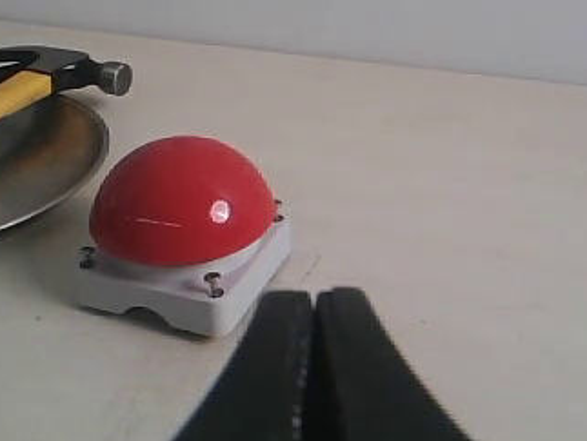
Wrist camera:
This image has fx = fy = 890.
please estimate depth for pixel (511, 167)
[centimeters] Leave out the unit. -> 57.5
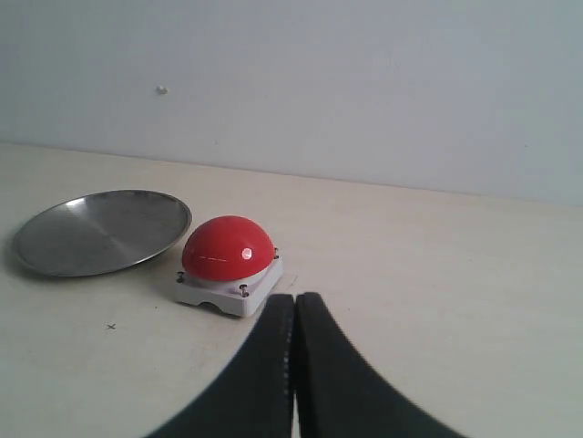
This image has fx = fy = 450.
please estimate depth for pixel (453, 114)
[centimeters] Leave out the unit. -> 63.4
